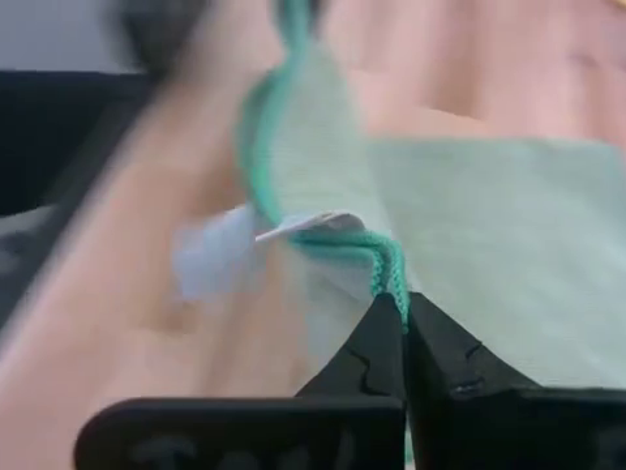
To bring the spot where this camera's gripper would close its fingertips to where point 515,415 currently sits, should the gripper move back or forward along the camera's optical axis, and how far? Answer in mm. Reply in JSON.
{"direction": "back", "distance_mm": 65}

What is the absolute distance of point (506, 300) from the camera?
24.4 cm

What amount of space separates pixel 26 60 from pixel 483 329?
1.173 ft

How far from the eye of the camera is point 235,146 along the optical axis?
0.289 meters

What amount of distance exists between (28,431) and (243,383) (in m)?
0.093

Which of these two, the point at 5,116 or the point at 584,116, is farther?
the point at 584,116

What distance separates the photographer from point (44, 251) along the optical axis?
0.242 m

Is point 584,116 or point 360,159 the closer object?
point 360,159

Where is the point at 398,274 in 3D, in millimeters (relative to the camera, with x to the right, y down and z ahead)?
(25, 12, 122)

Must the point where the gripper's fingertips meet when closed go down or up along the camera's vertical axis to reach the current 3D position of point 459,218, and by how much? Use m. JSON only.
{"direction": "up", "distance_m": 0.030}

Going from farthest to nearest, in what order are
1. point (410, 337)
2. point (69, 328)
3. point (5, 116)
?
point (5, 116) > point (69, 328) > point (410, 337)

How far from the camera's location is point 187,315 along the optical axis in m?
0.228

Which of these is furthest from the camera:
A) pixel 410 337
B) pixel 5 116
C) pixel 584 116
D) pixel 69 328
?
pixel 584 116

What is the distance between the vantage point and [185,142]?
0.944ft

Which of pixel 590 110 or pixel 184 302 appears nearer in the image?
pixel 184 302

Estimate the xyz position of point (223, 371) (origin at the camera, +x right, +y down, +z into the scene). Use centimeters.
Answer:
(-4.4, 6.8, 21.4)

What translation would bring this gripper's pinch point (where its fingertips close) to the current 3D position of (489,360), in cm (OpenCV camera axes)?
(0.9, 0.2, -4.0)

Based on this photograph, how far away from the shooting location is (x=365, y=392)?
59 mm

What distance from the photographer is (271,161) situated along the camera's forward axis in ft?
0.908

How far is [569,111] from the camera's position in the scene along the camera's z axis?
0.337 meters

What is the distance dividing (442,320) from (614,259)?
0.250 m

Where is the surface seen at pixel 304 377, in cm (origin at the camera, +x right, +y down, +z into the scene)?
(-0.4, 7.2, 21.5)

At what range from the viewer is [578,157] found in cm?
31.1

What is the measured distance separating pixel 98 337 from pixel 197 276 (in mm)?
55

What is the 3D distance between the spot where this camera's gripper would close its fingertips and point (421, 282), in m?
0.146

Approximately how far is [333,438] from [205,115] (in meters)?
0.294

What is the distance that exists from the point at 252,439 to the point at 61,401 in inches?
8.23
